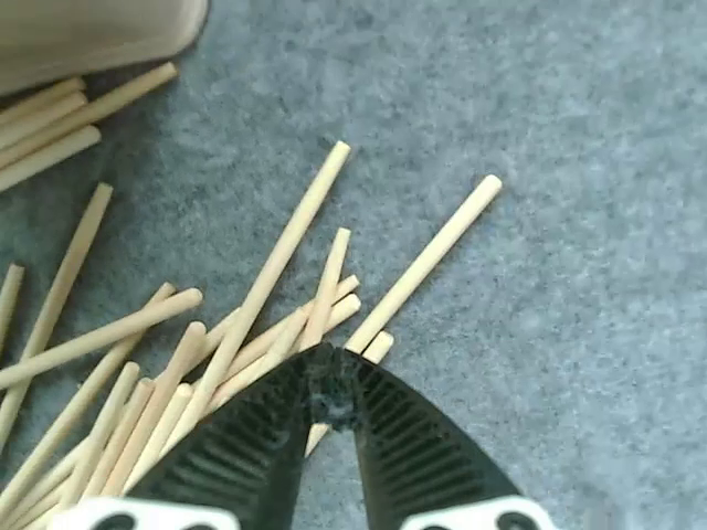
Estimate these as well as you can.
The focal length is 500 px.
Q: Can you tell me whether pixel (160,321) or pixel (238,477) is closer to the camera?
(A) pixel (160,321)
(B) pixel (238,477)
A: B
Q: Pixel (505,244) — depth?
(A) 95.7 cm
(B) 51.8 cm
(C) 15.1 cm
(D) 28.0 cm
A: C
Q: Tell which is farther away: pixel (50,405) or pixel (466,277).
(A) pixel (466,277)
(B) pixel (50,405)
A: B
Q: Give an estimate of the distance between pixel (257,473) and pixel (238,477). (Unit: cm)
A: 0.3 cm
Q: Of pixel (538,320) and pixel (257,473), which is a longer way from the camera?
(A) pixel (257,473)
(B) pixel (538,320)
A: B
